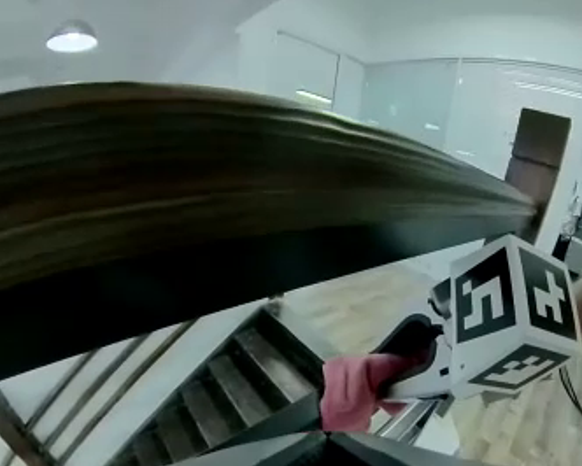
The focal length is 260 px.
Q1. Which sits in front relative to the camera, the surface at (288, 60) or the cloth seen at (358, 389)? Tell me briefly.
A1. The cloth seen at (358, 389).

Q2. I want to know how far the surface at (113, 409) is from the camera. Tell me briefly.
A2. About 148 cm.

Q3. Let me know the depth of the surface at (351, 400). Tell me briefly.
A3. Around 22 cm.

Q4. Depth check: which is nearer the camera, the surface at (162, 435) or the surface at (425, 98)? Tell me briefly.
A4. The surface at (162, 435) sits closer.

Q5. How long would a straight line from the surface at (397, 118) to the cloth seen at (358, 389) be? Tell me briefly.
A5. Just about 360 cm.

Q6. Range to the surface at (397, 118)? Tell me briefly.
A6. Close to 319 cm.

